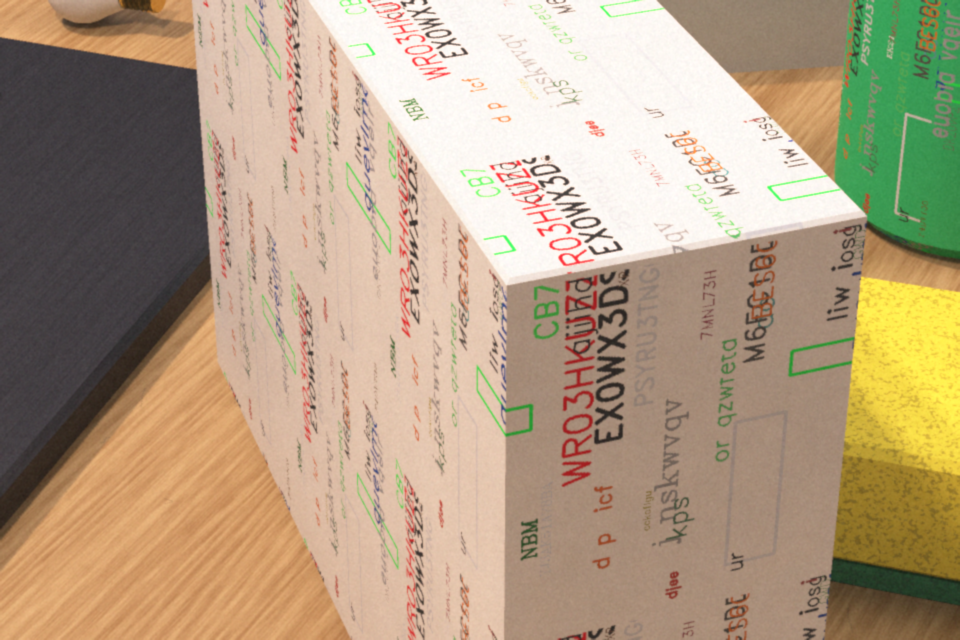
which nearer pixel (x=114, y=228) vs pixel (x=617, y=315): pixel (x=617, y=315)
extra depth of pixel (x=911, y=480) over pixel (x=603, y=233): 13.7cm
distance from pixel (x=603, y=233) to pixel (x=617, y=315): 1.3cm
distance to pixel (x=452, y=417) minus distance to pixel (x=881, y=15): -21.8cm
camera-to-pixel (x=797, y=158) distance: 39.5cm
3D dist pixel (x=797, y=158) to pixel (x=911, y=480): 13.8cm
